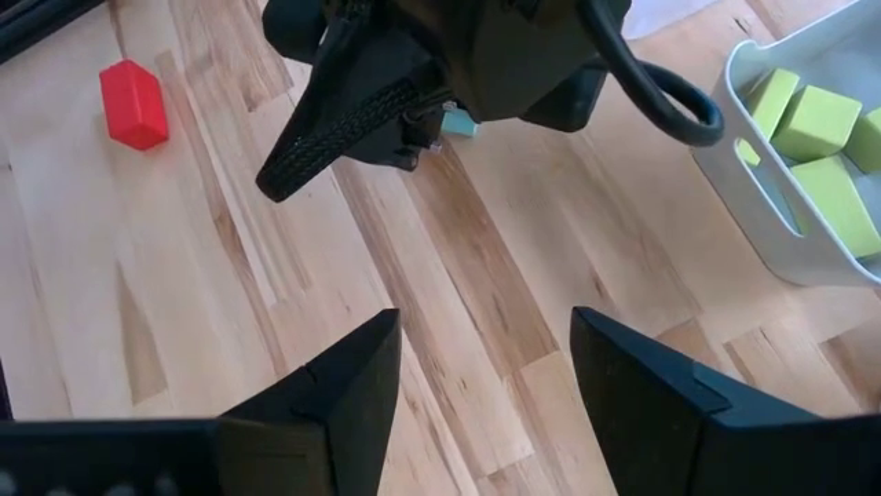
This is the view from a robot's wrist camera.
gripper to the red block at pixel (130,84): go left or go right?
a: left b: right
a
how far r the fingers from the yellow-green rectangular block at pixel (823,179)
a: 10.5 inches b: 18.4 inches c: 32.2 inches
a
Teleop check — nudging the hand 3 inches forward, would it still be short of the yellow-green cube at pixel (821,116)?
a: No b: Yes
b
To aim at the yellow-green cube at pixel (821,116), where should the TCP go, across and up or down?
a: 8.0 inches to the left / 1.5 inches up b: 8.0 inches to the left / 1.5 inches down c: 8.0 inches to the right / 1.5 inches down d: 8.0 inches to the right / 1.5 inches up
d
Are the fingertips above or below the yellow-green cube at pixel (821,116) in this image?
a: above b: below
b
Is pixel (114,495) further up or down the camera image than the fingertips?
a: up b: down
b
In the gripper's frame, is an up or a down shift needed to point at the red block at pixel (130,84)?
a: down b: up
b
